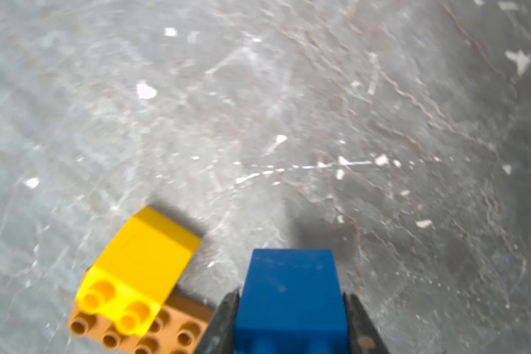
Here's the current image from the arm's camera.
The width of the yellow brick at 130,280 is 3.2 cm.
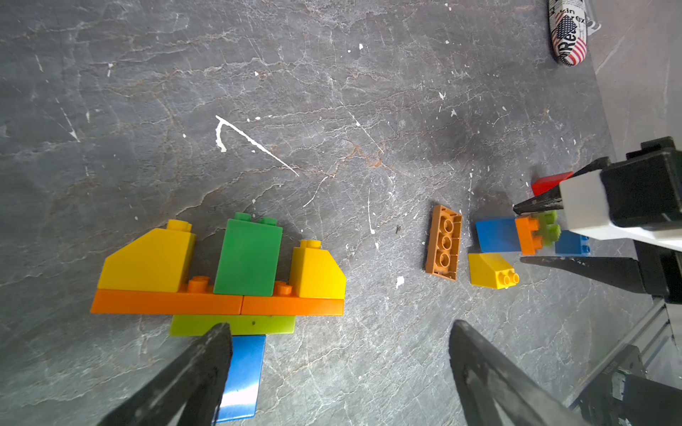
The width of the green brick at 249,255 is 3.1 cm.
